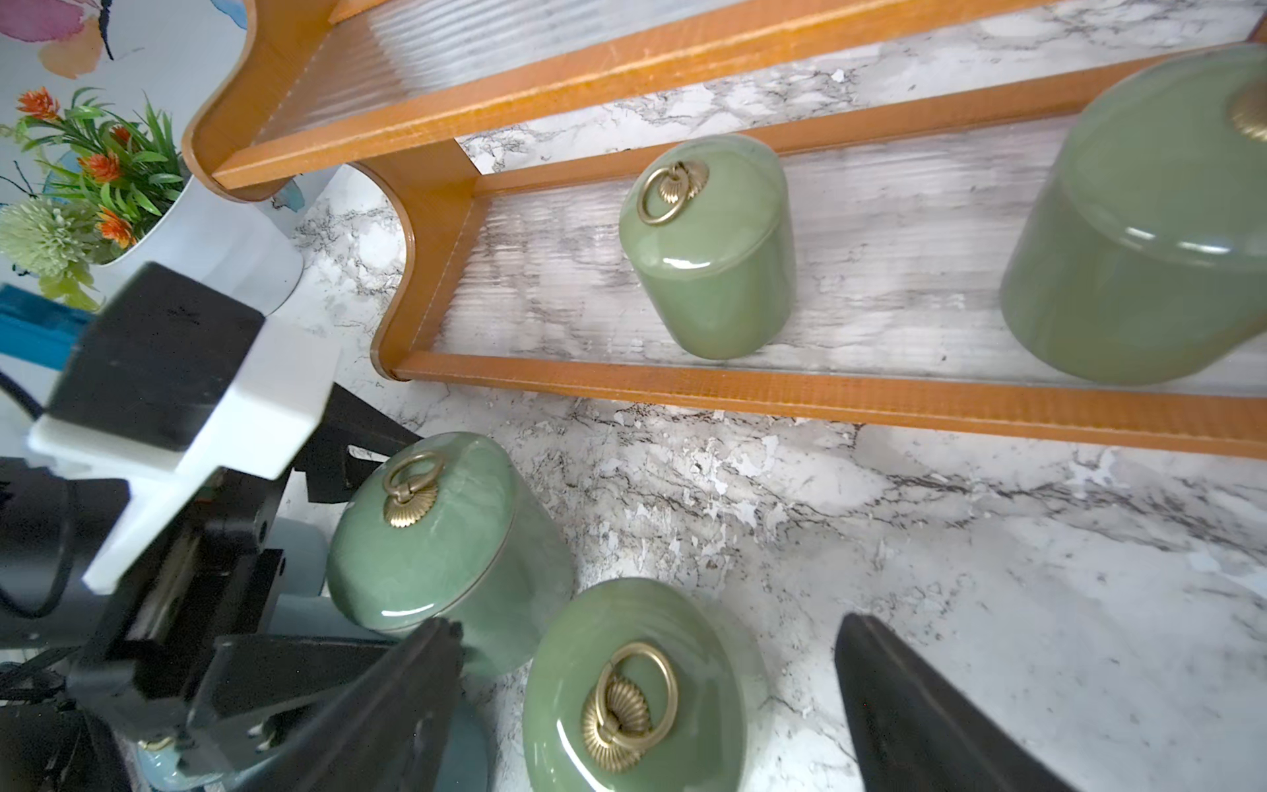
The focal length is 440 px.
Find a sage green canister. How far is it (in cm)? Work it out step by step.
Location: (706, 218)
Opposite edges: (628, 257), (792, 240)
Size in the image = √((792 − 628)² + (257 − 240)²) = 165 px
True size ≈ 7.0 cm
Depth = focal length × true size / size in the image = 440 × 7.0 / 165 = 18.7 cm
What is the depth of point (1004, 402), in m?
0.181
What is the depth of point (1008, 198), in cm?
23.5
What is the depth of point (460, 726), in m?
0.215
